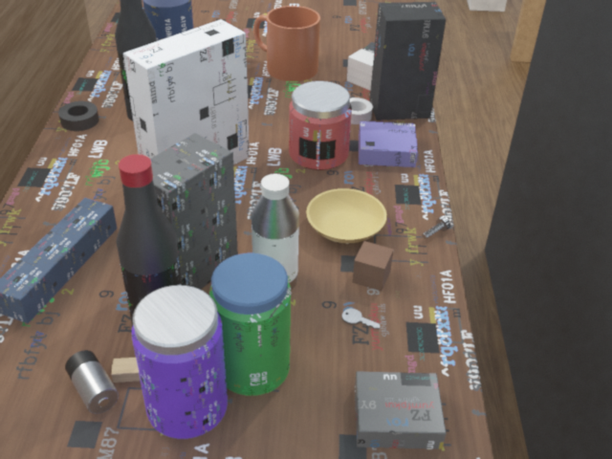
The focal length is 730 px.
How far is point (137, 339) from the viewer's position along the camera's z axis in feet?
2.166

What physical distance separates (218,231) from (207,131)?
206 mm

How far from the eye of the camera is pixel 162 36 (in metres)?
1.169

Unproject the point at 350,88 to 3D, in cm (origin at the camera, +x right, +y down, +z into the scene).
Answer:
(7.6, -24.2, 126.0)

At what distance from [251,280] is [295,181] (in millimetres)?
374

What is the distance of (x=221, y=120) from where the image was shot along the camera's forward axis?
1018 millimetres

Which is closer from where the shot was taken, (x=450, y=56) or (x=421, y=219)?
(x=421, y=219)

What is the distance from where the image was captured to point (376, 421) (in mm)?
715

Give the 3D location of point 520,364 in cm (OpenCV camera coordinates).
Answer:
(48.6, 30.6, 166.0)

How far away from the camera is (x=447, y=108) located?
2652mm

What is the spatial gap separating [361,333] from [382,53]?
0.478 meters

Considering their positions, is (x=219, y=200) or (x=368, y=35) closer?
(x=219, y=200)

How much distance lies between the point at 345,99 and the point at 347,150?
8.3cm

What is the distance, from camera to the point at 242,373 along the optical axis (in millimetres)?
738

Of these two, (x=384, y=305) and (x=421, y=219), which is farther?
(x=421, y=219)

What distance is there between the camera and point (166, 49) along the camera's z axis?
3.037 ft

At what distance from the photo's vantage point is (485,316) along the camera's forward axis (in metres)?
1.879
